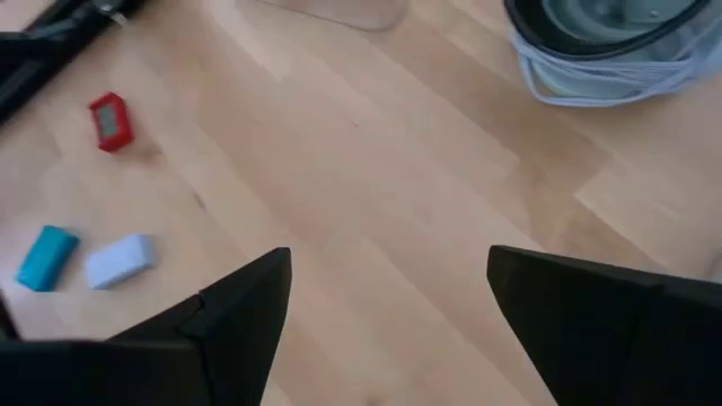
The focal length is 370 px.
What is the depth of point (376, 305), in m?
0.31
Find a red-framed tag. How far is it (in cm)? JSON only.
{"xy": [109, 120], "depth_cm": 40.8}
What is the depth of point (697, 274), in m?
0.26
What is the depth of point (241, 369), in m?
0.07
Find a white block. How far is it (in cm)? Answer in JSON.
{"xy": [119, 259], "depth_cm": 35.4}
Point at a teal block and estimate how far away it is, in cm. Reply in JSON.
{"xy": [47, 258], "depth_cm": 37.2}
